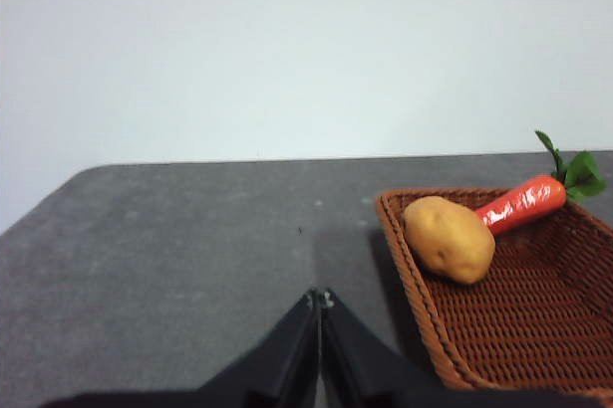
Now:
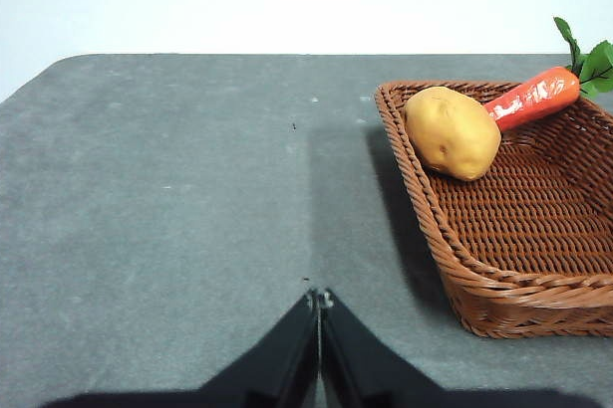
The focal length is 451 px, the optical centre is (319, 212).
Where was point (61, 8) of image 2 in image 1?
[87, 125]
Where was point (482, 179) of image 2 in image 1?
[482, 281]
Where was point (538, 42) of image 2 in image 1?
[529, 140]
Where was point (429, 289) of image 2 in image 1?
hidden
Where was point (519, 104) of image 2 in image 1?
[510, 210]
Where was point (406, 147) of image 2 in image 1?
[405, 256]
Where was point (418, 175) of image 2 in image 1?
[417, 285]
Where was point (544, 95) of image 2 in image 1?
[533, 201]
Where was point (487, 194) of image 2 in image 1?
[487, 297]
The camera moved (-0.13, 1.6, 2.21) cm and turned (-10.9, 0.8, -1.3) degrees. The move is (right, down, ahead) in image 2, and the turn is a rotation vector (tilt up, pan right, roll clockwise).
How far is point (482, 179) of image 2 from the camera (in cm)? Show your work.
In image 1: (482, 281)
Lens distortion: small
With the camera's turn undone = (482, 281) rotated by (10.9, -0.8, 1.3) degrees = (472, 198)
Disparity in y = 198 - 179 = 19 px
Pixels from centre = 198 - 212 = -14 px
Depth = (focal length * move down - pixels from centre * move ahead) / disparity = (451 * 1.6 - (-14) * 2.21) / 19 = (721.6 - (-30.94)) / 19 = 752.54 / 19 = 39.6 cm
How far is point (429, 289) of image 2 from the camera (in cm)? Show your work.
In image 1: hidden, so can't triangulate
Estimated depth ~ 29.0 cm
